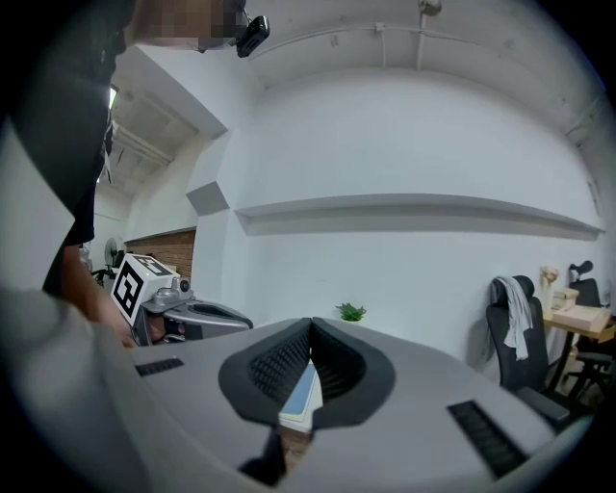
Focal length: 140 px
Which of pixel (265,150) and pixel (373,156) is at the greater distance from the camera?

pixel (265,150)

Give me the depth of pixel (371,125). Round it. Write numbers in words.

twenty-nine inches

please estimate depth for pixel (415,177)
Round it. Write numbers in words.

twenty-four inches

Looking at this photo, what's the depth of pixel (421,184)? Round it. Write numbers in words.

twenty-four inches

How much distance separates the camera from pixel (412,162)? Round it. Write numbers in words.

twenty-five inches

What's the z-distance of pixel (441,194) from the camera? Round it. Write numbers in words.

twenty-two inches

